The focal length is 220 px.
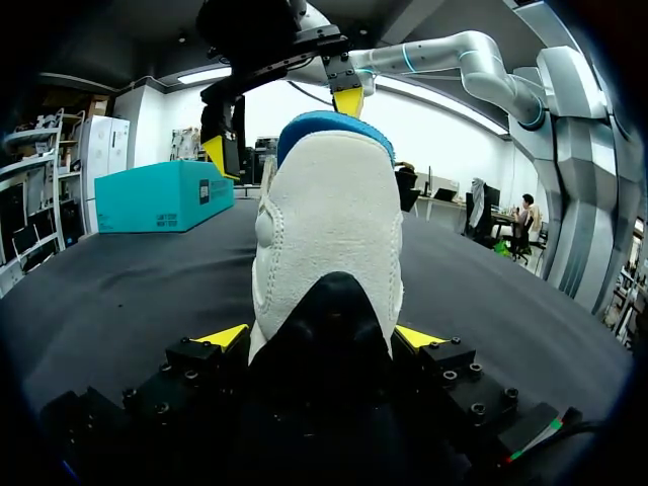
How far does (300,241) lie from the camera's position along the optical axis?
0.073 metres

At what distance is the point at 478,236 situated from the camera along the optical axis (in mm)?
2251

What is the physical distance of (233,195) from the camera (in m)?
0.664

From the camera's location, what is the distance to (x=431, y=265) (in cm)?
27.6

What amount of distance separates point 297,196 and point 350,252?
28 millimetres

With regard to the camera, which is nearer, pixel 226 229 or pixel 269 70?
pixel 269 70

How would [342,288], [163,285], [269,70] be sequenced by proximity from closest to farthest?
[342,288] → [269,70] → [163,285]

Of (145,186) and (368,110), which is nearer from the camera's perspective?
(145,186)

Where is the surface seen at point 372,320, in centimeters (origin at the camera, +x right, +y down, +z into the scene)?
(1.7, 2.5, 6.9)

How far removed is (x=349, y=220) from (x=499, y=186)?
17.464 ft

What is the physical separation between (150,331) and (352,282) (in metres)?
0.152

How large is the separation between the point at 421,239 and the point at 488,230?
2645 millimetres

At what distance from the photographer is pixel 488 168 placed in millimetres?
3245

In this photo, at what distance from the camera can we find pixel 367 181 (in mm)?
75

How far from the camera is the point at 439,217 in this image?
3437 millimetres

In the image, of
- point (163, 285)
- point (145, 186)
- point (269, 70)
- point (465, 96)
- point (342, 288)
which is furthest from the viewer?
point (465, 96)

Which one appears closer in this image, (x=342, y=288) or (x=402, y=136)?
(x=342, y=288)

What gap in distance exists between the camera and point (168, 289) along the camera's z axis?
0.553 feet

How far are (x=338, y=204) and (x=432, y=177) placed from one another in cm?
375.8

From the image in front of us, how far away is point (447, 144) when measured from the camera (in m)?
3.054

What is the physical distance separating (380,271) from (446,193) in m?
3.459

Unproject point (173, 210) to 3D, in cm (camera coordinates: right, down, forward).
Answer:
(-28.3, -7.2, 33.1)

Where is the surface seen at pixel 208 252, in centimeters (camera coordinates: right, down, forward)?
(-15.8, 0.6, 26.8)
